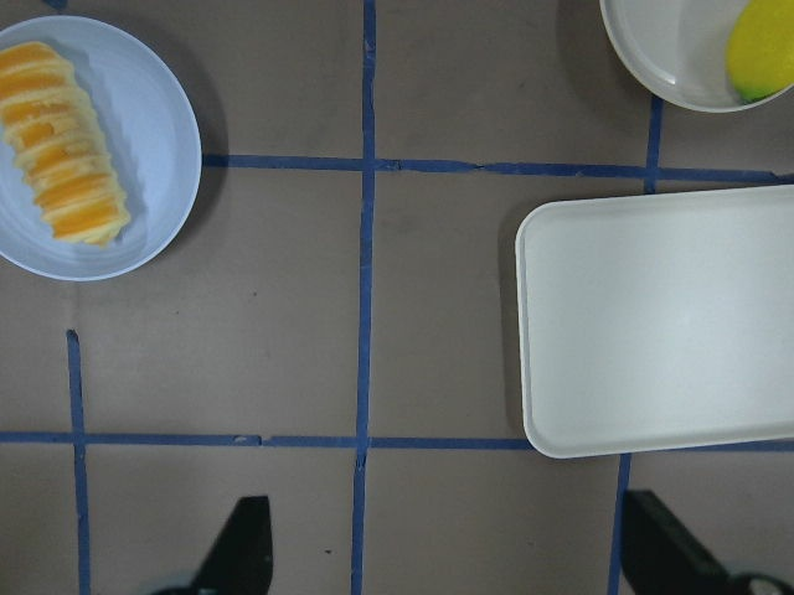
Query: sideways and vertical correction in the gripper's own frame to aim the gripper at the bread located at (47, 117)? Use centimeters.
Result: Shift 27.0 centimeters to the left and 16.0 centimeters up.
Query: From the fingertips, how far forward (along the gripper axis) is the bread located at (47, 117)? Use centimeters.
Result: Roughly 27.8 centimeters ahead of the tips.
